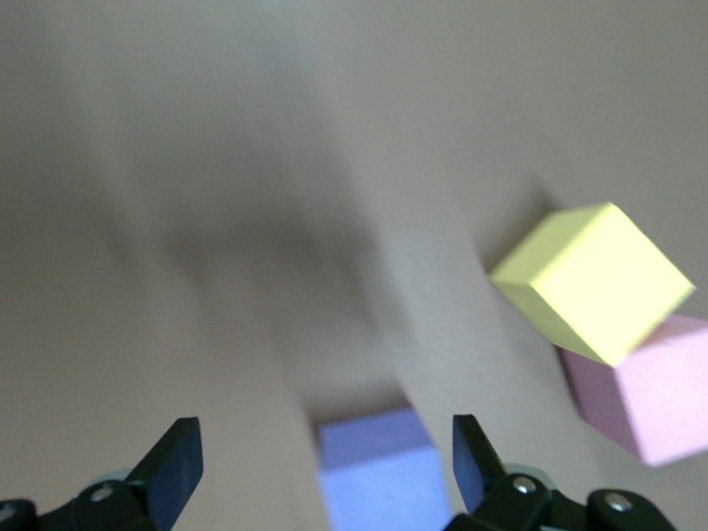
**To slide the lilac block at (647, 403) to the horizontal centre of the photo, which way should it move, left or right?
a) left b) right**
a) left

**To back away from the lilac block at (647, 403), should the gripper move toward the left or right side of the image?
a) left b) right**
a) left

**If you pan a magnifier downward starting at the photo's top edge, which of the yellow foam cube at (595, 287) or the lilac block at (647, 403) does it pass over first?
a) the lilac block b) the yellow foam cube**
b) the yellow foam cube

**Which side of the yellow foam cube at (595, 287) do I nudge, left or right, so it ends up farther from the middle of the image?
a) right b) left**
b) left

